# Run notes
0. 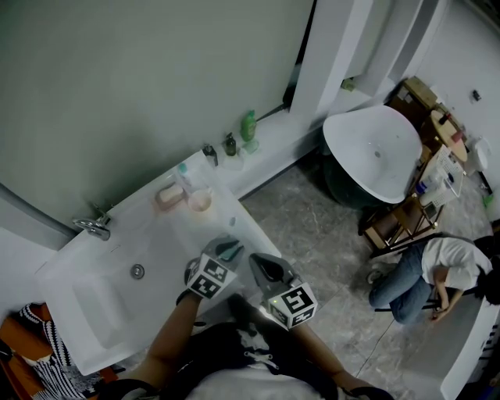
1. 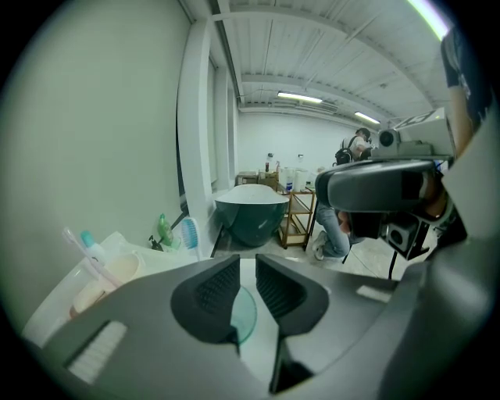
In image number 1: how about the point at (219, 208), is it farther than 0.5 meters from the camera yes
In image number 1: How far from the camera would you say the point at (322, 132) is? 3.39 meters
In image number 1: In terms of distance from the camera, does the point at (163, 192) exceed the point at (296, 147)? no
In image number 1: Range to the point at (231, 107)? 2.14 meters
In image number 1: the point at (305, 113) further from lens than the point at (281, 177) yes
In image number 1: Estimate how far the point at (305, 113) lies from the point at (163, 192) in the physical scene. 4.16 meters
